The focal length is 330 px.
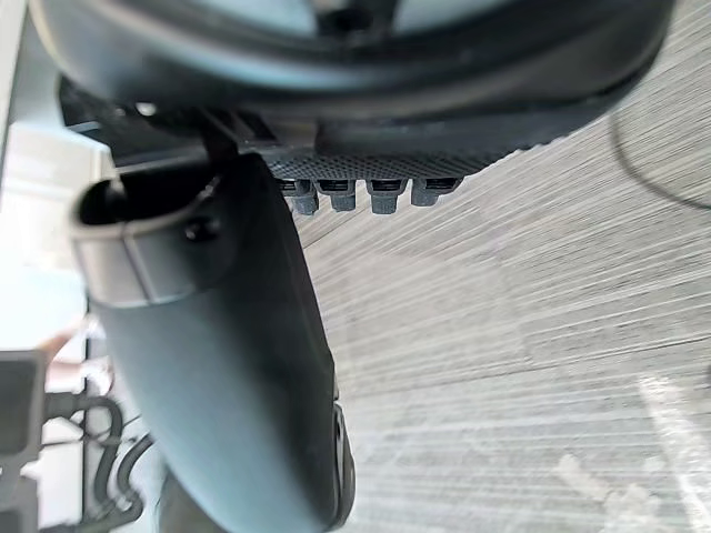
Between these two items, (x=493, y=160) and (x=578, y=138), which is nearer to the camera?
(x=493, y=160)

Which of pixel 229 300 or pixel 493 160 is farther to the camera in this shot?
pixel 493 160

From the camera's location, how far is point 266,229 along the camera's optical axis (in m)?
0.058

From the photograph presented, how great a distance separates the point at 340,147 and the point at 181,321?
0.042 meters

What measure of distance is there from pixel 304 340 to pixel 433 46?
0.053 m

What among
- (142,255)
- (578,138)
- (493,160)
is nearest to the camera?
(142,255)

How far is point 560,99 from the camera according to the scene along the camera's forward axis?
5.6cm

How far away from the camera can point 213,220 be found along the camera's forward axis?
0.164ft

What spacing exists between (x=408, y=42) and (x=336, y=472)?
84 millimetres

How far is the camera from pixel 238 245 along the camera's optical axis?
0.053 m

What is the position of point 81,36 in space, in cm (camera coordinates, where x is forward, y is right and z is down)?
(4.3, -3.6, -3.0)

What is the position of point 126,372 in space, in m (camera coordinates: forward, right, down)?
(0.056, -0.039, 0.017)

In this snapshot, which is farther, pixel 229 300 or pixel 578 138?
pixel 578 138

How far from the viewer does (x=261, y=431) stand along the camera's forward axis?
61 mm

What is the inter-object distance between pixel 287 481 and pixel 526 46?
0.084m

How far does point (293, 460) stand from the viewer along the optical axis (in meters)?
0.065

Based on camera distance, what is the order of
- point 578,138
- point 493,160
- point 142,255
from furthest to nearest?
point 578,138 → point 493,160 → point 142,255

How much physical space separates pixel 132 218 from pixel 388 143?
45 mm

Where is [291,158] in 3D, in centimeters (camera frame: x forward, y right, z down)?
(7.0, -1.4, -2.3)

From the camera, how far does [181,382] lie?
0.056 metres

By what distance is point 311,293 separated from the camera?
0.243 ft

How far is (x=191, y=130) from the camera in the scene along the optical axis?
51 mm

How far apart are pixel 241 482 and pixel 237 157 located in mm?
59
